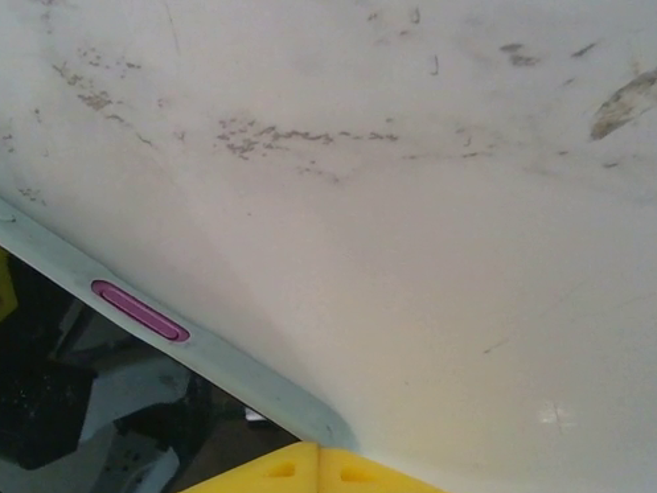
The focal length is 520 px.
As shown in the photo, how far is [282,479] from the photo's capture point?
0.248 ft

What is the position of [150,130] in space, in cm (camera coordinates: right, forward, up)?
(-3.2, 9.4, 2.1)

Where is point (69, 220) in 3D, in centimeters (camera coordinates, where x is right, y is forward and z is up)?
(-5.3, 10.6, 0.5)

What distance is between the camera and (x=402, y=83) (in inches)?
3.06

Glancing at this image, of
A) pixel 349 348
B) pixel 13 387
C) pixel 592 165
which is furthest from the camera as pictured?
pixel 13 387

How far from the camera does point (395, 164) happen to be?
0.081m

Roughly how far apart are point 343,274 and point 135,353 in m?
0.045

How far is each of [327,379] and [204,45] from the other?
0.062 m

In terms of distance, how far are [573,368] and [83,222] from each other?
95 millimetres

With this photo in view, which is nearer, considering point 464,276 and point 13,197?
point 464,276

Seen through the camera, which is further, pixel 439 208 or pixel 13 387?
pixel 13 387

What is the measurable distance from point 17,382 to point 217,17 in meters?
0.090

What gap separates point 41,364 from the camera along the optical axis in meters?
0.110

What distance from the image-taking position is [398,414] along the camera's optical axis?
0.309 feet

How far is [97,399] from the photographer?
0.353ft

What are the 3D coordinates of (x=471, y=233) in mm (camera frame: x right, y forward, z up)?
(22, 81, 2)

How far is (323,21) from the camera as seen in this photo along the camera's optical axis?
0.259 feet

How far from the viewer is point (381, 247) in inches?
3.39

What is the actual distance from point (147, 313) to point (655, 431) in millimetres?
90

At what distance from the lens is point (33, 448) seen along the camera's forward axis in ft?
0.388

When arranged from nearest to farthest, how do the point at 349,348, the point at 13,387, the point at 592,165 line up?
the point at 592,165
the point at 349,348
the point at 13,387

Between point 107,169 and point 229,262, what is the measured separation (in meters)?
0.030
